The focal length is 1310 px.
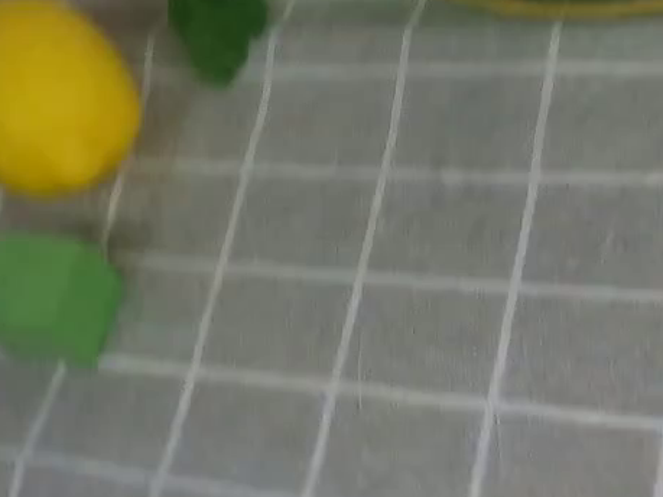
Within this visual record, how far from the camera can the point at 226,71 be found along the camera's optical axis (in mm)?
467

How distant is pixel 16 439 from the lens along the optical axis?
1.409 feet

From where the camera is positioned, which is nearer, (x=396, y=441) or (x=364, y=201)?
(x=396, y=441)

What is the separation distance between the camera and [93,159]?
0.440 metres

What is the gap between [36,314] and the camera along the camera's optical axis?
40.8 centimetres

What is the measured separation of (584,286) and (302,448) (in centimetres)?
9.5

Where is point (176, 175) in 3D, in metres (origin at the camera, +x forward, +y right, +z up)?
(0.457, -0.054, 0.026)

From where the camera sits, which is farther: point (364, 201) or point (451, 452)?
point (364, 201)

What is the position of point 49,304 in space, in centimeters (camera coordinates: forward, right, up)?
(40.8, -8.9, -1.7)

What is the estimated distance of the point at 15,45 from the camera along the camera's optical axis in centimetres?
43.2

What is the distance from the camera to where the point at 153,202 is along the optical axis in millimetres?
455

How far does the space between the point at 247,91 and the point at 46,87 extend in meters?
0.073

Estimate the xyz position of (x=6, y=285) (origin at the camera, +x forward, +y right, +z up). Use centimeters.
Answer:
(41.5, -10.5, -1.2)

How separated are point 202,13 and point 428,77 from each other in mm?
86

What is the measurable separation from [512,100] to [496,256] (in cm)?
5.4

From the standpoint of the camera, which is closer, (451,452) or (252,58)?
(451,452)

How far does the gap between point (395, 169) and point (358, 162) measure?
0.043 feet

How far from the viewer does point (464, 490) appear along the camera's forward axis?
37.6 centimetres

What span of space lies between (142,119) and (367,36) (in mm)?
86

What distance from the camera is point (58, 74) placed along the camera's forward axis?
0.430 metres

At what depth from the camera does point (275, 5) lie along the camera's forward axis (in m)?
0.478
